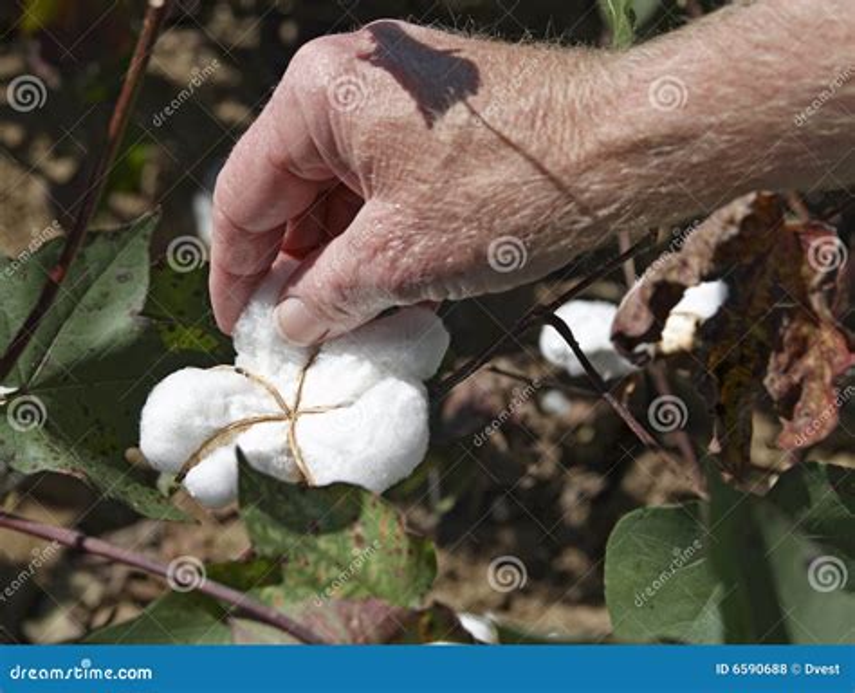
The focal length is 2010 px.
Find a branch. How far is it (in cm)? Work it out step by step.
Location: (612, 397)
Edges: (547, 316), (702, 495)
Span in pixels = √((702 - 547)² + (495 - 316)²) = 237 px
Physical span ≈ 7.1 cm
Distance = focal length × physical span / span in pixels = 2010 × 7.1 / 237 = 60.2 cm
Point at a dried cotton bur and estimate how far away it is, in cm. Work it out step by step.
Location: (300, 406)
Edges: (141, 439), (433, 374)
Span in pixels = √((433 - 141)² + (439 - 374)²) = 299 px
Physical span ≈ 8.4 cm
Distance = focal length × physical span / span in pixels = 2010 × 8.4 / 299 = 56.5 cm
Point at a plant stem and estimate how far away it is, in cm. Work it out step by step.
Location: (533, 320)
Edges: (433, 394), (646, 240)
Span in pixels = √((646 - 433)² + (394 - 240)²) = 263 px
Physical span ≈ 7.6 cm
Distance = focal length × physical span / span in pixels = 2010 × 7.6 / 263 = 58.1 cm
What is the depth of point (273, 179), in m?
0.561
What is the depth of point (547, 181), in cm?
53.9
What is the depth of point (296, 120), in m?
0.548
